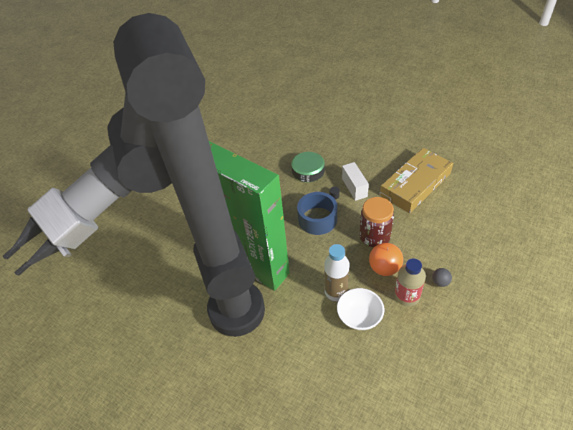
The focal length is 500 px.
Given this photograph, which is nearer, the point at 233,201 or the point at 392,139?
the point at 233,201

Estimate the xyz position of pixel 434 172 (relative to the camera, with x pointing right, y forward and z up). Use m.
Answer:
(0.361, 1.218, 0.104)

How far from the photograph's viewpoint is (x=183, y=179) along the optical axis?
2.275ft

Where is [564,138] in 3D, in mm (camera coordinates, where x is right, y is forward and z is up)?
(735, 1318, 201)

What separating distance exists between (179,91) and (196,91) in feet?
0.07

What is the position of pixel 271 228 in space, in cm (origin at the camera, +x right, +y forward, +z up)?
(-2.7, 93.2, -2.5)

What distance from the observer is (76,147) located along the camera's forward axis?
4.682ft

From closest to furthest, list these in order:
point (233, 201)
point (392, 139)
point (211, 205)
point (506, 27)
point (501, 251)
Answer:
point (211, 205)
point (233, 201)
point (501, 251)
point (392, 139)
point (506, 27)

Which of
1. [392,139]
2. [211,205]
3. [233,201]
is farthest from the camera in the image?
[392,139]

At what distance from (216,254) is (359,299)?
35.5cm

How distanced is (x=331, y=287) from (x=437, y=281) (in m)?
0.22

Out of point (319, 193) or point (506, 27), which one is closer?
point (319, 193)

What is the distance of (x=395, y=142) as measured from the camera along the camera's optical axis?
1.35m

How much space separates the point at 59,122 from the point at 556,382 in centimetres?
144.4

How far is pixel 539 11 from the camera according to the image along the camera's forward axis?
1.73 m

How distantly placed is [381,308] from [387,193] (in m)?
0.32

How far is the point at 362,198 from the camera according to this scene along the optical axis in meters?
1.23

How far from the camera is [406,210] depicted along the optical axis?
3.899 feet

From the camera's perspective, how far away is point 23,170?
137.7 cm

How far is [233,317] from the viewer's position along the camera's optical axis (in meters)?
1.00

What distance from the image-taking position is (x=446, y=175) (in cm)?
124.4

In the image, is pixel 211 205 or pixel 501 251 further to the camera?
pixel 501 251

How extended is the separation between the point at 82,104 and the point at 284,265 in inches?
36.43
